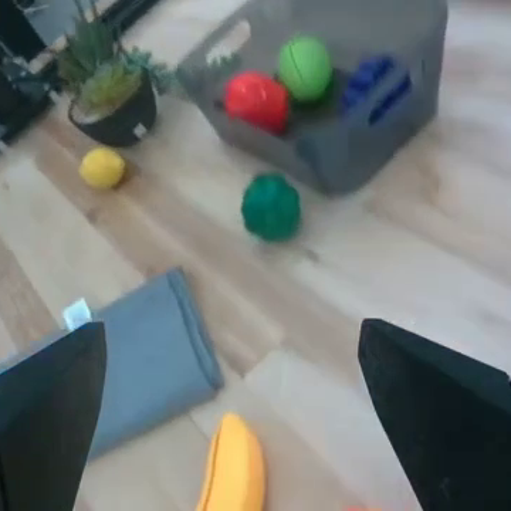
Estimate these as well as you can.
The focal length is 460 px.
Q: I'm about to grab the red fruit seen at (256, 101). How wide is it? Answer in centimetres. Leave out the unit.
A: 5.9
Q: Is the light green fruit seen at (304, 61)'s width under 3 cm? Answer yes or no.
A: No.
Q: How far is the red fruit seen at (256, 101) located from the light green fruit seen at (304, 61)? Answer in centimetres. Leave out the unit.
A: 5.5
